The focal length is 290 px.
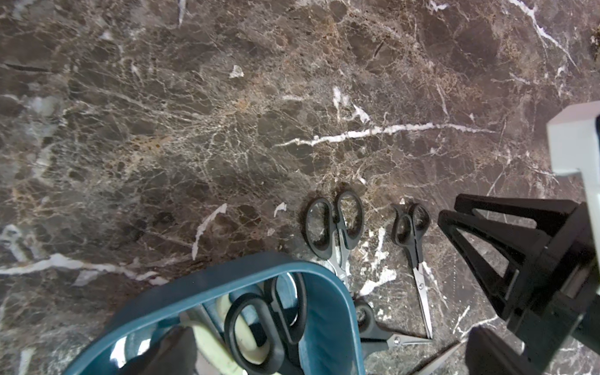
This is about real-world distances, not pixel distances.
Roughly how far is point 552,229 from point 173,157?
0.863 ft

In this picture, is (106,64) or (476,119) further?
(476,119)

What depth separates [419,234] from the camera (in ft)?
0.985

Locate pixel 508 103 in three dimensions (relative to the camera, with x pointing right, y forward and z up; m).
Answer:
(0.263, 0.340, 0.099)

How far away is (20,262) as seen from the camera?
0.603 feet

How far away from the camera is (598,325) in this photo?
0.148m

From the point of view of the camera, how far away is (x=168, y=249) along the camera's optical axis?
21.2cm

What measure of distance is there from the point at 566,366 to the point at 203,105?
2.196 feet

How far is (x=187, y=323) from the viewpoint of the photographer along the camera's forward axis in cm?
20.3

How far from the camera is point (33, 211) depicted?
0.602ft

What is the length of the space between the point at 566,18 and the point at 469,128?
256mm

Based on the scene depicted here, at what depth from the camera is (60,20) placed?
0.586 ft

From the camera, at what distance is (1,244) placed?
180 millimetres

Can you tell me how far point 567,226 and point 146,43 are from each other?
0.947 feet

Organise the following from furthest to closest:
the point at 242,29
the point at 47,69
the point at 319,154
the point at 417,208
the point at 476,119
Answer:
the point at 476,119
the point at 417,208
the point at 319,154
the point at 242,29
the point at 47,69

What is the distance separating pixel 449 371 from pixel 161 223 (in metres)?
0.352

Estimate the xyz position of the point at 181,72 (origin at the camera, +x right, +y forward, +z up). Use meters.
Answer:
(-0.078, 0.203, 0.072)

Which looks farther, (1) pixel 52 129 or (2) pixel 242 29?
(2) pixel 242 29

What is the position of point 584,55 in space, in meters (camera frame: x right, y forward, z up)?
(0.438, 0.400, 0.190)

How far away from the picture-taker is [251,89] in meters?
0.222

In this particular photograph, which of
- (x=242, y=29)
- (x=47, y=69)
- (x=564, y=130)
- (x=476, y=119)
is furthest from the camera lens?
(x=476, y=119)

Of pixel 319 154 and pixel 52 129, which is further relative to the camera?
pixel 319 154

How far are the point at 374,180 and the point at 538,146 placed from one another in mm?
285
